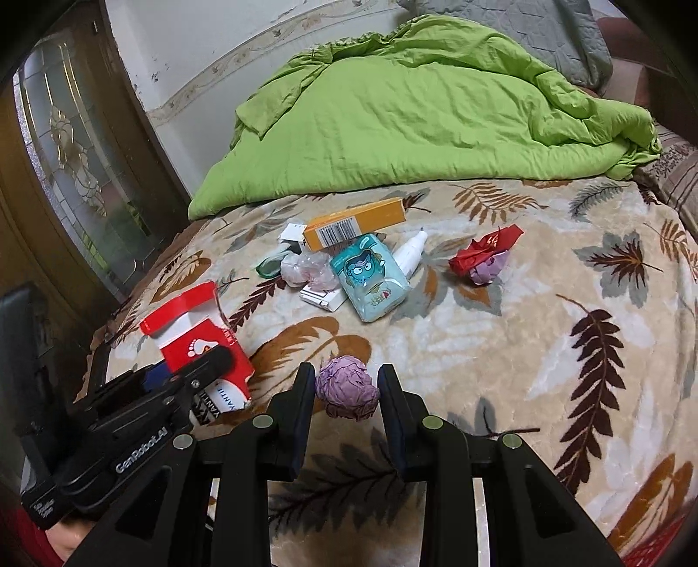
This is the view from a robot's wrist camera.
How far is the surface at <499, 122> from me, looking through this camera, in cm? Around 41.1 cm.
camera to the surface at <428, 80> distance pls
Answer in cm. Around 44.3 cm.
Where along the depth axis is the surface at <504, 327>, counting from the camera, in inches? Around 7.8 in.
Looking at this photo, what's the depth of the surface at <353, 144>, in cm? Around 48.8 cm.
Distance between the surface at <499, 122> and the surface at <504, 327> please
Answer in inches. Around 19.8 in.
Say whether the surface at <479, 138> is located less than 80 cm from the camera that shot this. Yep.
